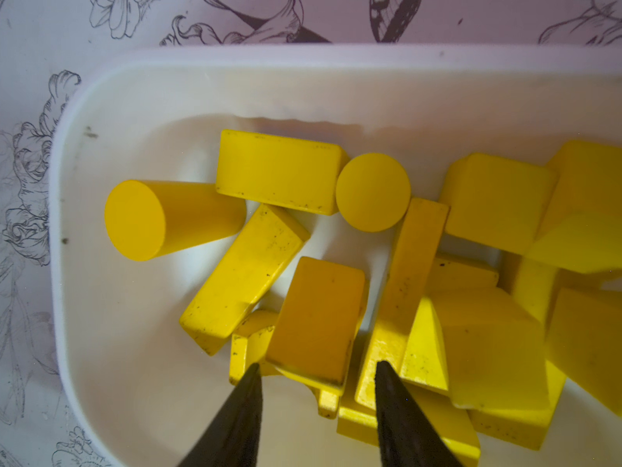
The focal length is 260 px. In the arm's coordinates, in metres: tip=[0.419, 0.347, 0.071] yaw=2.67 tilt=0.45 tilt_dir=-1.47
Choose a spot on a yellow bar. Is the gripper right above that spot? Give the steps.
Yellow bar: at (315, 319)
Where the gripper would land: (319, 378)
Gap right in the picture: about -0.004 m
Gap up in the picture: about 0.018 m
Picture right, in the arm's axes = (cos(yaw), sin(yaw)) = (cos(2.67), sin(2.67)) = (-0.891, 0.454)
Picture up, in the arm's axes = (-sin(yaw), cos(yaw)) = (-0.454, -0.891)
Move = gap right * picture right + gap up * picture up = -0.004 * (-0.891, 0.454) + 0.018 * (-0.454, -0.891) = (-0.005, -0.018) m
New position = tip + move = (0.419, 0.347) + (-0.005, -0.018) = (0.414, 0.329) m
Length of the move = sqrt((-0.005)^2 + (-0.018)^2) = 0.019 m
Lined up (within 0.02 m)? 0.019 < 0.02, so yes
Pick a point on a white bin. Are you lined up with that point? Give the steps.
White bin: at (60, 242)
Where the gripper would land: (319, 378)
Gap right in the picture: about -0.109 m
Gap up in the picture: about 0.042 m
Picture right, in the arm's axes = (cos(yaw), sin(yaw)) = (cos(2.67), sin(2.67)) = (-0.891, 0.454)
Picture up, in the arm's axes = (-sin(yaw), cos(yaw)) = (-0.454, -0.891)
Move = gap right * picture right + gap up * picture up = -0.109 * (-0.891, 0.454) + 0.042 * (-0.454, -0.891) = (0.078, -0.087) m
New position = tip + move = (0.419, 0.347) + (0.078, -0.087) = (0.497, 0.260) m
Length of the move = sqrt(0.078^2 + (-0.087)^2) = 0.117 m
Lined up (within 0.02 m)? 0.117 >= 0.02, so no
